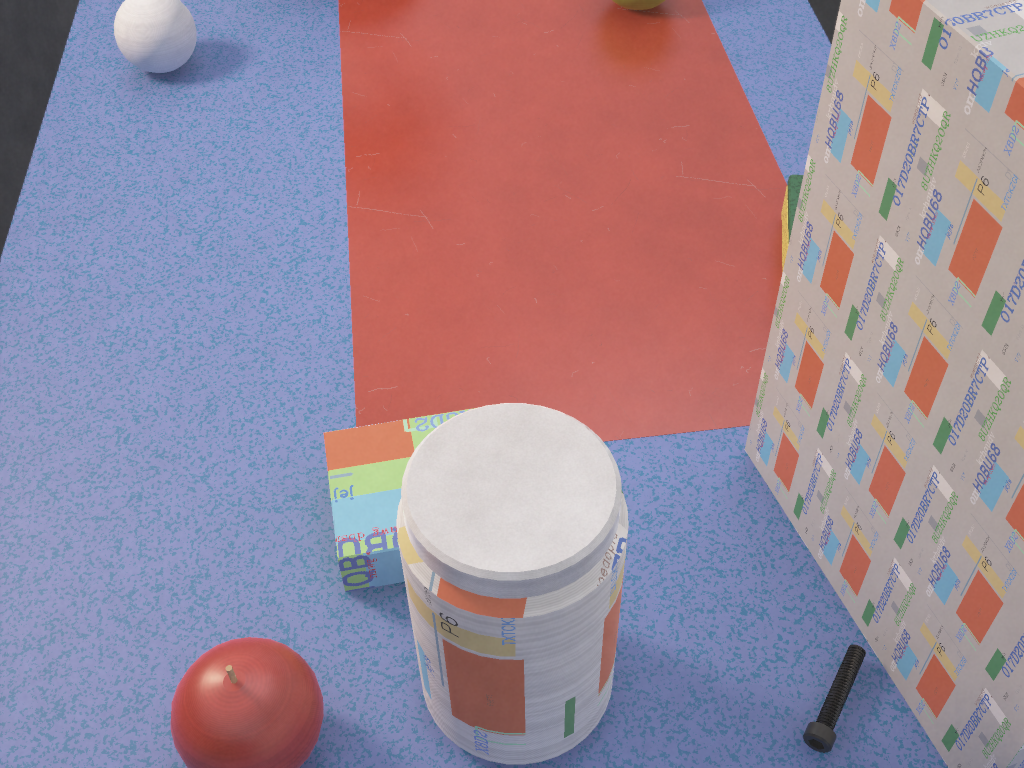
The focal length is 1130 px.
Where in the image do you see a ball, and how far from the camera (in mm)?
(155,34), 785 mm

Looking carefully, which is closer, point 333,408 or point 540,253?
point 333,408

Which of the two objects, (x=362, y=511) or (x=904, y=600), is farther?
(x=362, y=511)

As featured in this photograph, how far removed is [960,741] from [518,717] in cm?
17.8

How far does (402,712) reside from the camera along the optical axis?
48.8 cm

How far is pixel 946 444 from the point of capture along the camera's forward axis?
0.405 meters

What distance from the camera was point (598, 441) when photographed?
403 millimetres

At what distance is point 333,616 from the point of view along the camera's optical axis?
0.520m

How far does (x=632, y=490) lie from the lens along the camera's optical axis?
1.854 ft

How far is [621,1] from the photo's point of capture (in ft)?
2.795

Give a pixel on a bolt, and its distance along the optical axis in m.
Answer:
(834, 702), 0.477 m

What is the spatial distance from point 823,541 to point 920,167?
205 millimetres

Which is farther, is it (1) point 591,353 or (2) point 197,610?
(1) point 591,353

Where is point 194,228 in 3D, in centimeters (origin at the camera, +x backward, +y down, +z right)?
(-70.7, -9.7, -19.9)

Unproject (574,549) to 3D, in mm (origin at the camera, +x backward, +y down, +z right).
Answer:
(-372, 55, 21)

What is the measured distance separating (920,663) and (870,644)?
3.9 centimetres

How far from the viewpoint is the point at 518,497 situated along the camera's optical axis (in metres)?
0.387

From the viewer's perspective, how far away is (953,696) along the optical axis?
1.467 feet

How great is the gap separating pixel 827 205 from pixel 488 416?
0.514 ft
